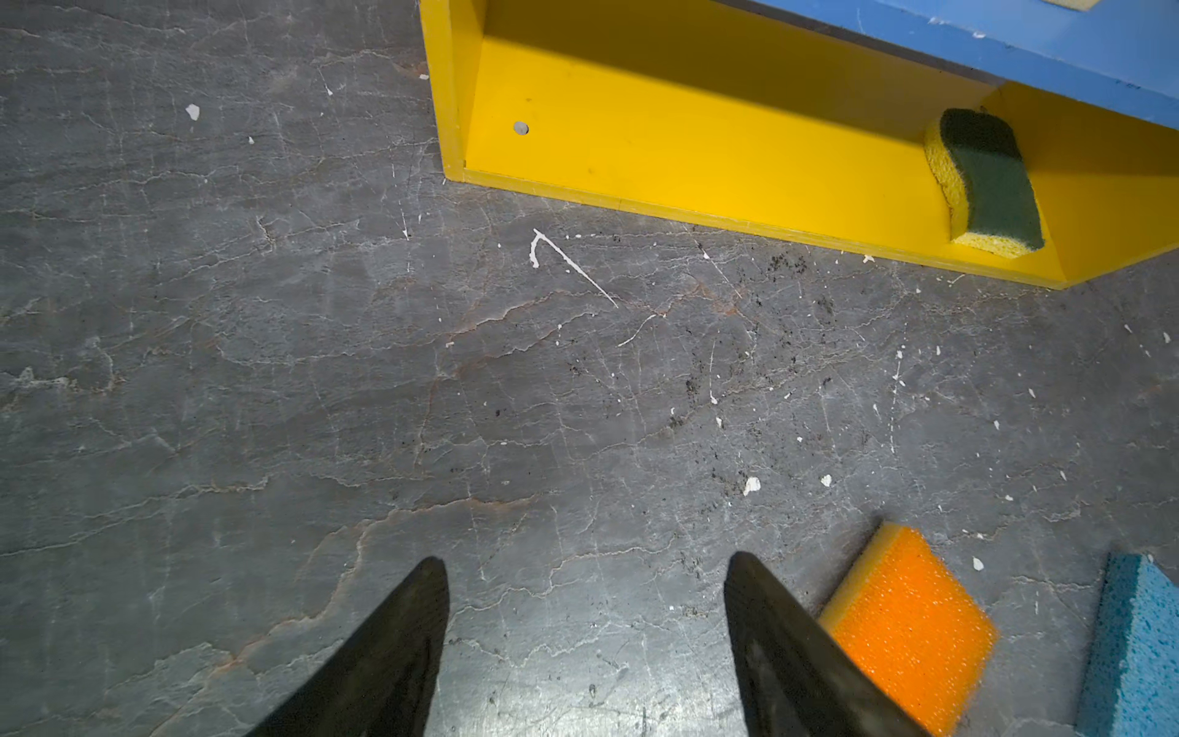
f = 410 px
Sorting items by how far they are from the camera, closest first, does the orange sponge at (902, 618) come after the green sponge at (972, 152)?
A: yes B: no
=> B: no
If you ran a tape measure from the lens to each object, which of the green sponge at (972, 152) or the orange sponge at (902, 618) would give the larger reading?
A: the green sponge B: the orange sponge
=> A: the green sponge
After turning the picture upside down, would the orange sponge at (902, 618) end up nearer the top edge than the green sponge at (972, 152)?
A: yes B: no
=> A: yes
